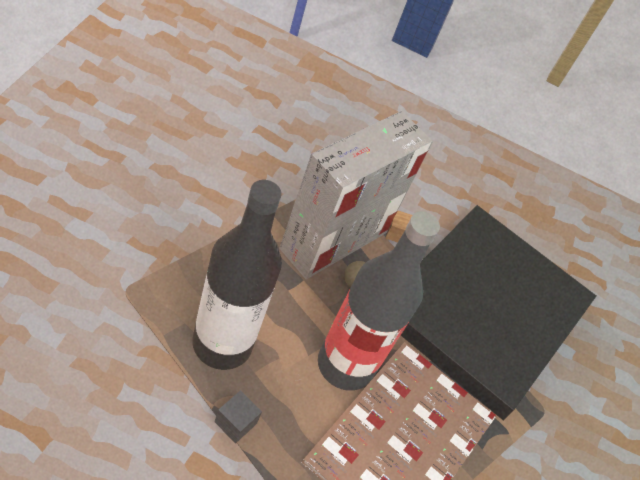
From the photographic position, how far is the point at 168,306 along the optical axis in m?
1.015

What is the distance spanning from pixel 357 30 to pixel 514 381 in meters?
1.785

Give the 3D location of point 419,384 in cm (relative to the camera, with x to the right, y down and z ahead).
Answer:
(12.6, 18.3, 102.0)

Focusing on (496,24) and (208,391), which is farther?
(496,24)

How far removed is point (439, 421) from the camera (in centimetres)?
99.6

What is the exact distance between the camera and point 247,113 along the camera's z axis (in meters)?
1.246

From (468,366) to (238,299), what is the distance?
341mm

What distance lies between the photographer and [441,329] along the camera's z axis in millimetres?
1050

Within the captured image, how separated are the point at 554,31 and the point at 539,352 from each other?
2.059m

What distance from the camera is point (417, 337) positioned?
104.8 cm

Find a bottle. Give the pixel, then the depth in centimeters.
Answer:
(239, 283), 83.1 centimeters

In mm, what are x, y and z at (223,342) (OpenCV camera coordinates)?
(-111, 118, 927)

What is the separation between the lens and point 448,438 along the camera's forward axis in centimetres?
98.5

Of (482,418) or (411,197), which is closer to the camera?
(482,418)

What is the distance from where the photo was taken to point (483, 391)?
102.3cm

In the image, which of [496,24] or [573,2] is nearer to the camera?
[496,24]

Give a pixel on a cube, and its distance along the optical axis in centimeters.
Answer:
[237, 416], 91.2 centimeters

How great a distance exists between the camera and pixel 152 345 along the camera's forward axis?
0.981 meters

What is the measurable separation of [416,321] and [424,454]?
17.2 cm
